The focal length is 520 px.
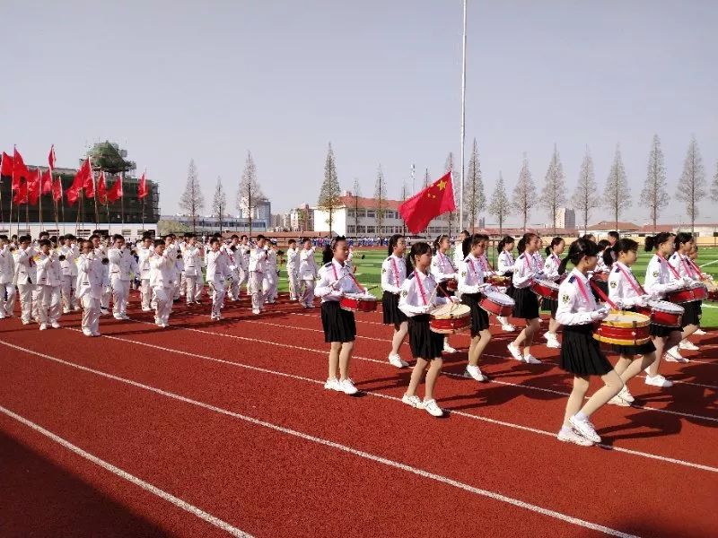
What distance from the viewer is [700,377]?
7.82 metres

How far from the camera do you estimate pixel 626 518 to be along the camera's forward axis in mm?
3959

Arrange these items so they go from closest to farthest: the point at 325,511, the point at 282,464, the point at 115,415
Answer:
the point at 325,511 < the point at 282,464 < the point at 115,415

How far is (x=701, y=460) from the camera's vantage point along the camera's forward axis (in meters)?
4.96

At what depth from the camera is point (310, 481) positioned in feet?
15.2

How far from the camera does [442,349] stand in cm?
619

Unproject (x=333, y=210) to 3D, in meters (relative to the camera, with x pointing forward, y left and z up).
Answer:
(64.81, 3.16, 7.27)

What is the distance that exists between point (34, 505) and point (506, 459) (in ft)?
13.6

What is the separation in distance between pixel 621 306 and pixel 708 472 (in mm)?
2191

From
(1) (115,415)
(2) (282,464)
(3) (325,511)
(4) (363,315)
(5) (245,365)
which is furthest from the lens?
(4) (363,315)

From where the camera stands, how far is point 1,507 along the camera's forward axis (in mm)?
4246

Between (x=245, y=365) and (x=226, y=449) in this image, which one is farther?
(x=245, y=365)

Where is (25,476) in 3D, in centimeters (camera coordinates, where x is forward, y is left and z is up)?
(479, 305, -190)

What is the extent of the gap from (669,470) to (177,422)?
5.11m

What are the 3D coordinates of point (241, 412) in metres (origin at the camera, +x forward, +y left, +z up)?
(6.41, 1.43, -1.76)

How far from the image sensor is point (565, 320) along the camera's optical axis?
206 inches

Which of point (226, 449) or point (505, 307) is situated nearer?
point (226, 449)

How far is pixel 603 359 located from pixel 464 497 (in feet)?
6.62

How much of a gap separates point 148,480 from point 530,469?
11.4ft

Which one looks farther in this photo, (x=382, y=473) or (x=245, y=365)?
(x=245, y=365)

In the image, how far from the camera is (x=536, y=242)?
918 cm

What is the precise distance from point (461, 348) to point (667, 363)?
3414 mm

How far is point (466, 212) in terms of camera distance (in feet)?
217
